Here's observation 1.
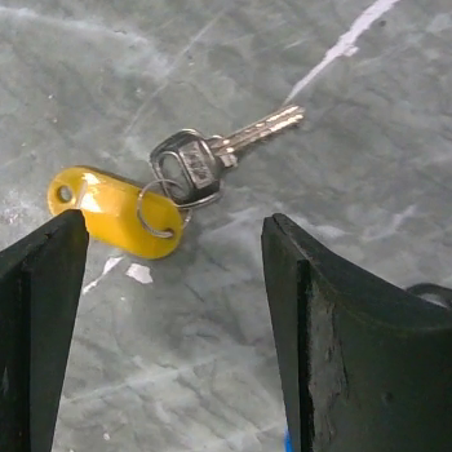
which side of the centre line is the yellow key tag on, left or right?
left
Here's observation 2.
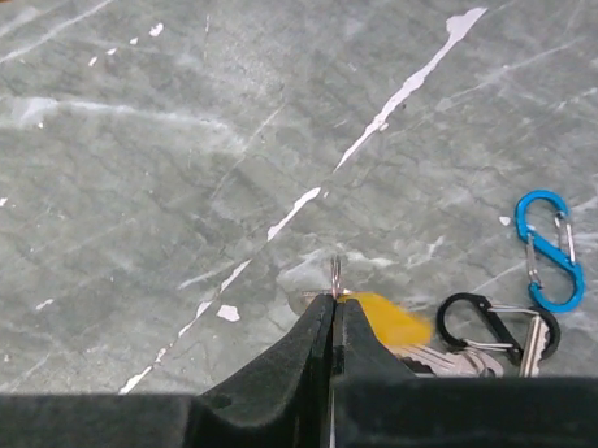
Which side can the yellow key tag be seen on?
right
